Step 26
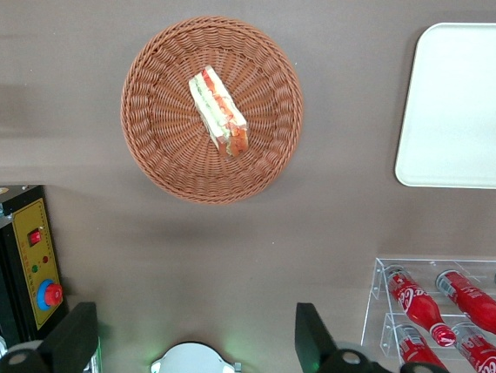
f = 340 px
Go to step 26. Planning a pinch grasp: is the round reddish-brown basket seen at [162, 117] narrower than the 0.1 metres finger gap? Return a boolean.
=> false
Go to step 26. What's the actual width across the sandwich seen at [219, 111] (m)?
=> 0.052 metres or so.
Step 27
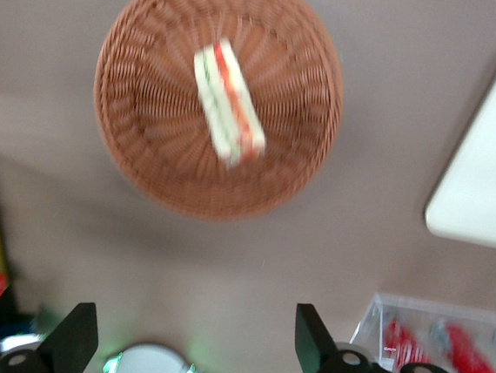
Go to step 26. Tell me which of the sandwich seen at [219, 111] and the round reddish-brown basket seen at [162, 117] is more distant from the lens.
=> It would be the round reddish-brown basket.
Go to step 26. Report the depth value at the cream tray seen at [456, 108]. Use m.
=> The camera is 0.569 metres from the cream tray seen at [456, 108].
